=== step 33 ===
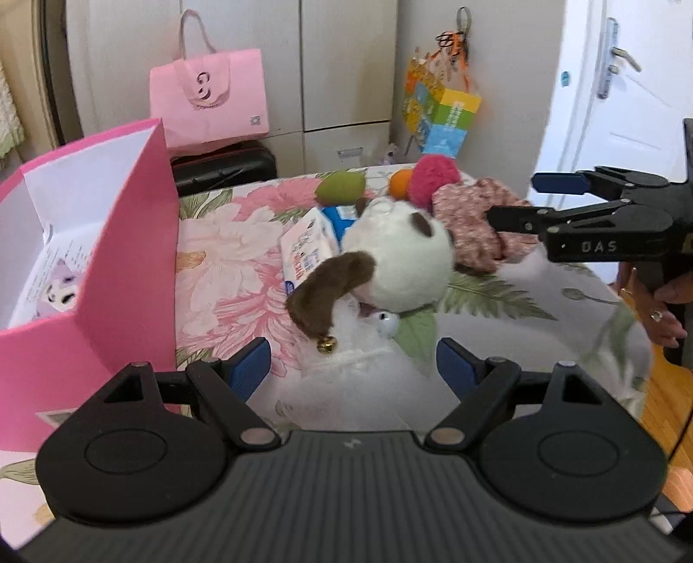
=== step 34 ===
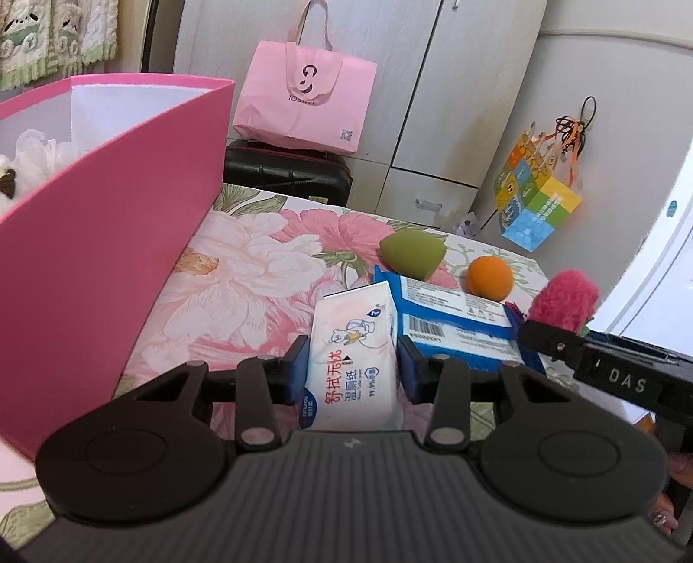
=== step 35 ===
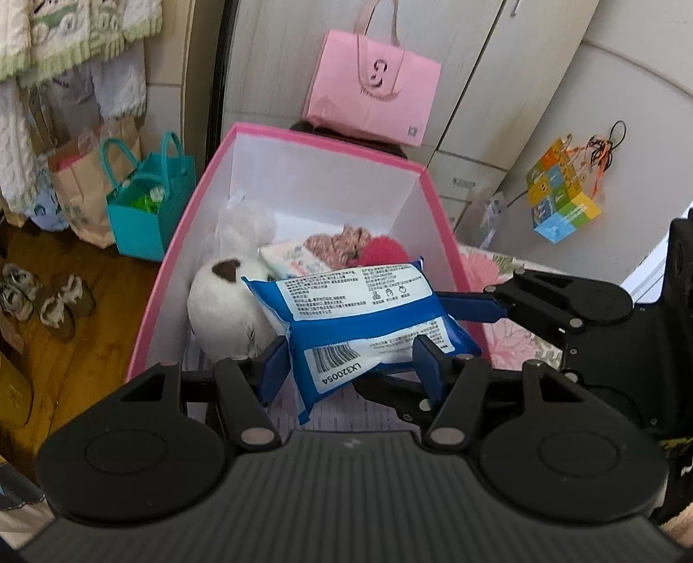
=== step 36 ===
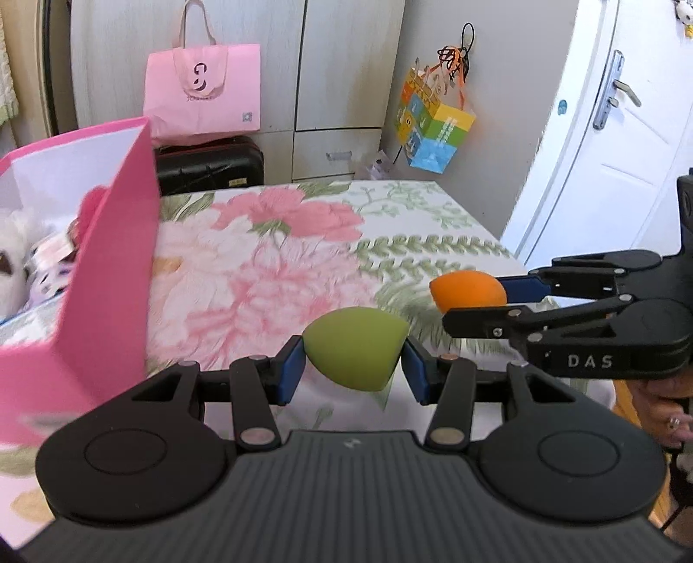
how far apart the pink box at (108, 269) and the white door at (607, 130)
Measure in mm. 952
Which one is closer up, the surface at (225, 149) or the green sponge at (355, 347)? green sponge at (355, 347)
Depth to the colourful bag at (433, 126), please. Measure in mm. 704
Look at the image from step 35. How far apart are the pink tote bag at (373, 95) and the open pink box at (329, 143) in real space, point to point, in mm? 538
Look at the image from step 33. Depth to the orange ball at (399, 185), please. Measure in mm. 326
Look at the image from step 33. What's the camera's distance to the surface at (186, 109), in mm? 675
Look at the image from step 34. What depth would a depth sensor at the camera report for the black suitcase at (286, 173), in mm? 716
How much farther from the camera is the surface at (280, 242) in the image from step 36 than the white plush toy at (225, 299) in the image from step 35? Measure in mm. 110
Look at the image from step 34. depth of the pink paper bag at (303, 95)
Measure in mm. 692
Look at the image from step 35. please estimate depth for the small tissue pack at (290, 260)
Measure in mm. 283
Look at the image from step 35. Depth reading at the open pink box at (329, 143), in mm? 300
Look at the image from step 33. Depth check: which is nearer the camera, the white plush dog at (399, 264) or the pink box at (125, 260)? pink box
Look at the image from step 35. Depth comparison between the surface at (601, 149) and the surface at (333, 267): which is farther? surface at (601, 149)
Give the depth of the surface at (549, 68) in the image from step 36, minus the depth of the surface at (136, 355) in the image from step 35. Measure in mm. 351
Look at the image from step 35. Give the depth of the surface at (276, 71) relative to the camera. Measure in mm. 750
